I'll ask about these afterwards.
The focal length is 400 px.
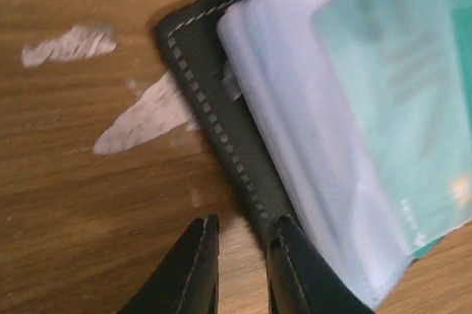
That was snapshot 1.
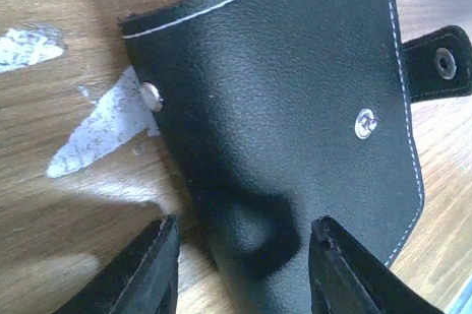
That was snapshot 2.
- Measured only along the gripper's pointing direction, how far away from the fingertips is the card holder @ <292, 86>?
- 1.3 cm
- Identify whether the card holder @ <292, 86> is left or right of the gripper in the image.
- right
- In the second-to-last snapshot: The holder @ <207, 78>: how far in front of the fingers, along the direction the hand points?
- 1.9 cm
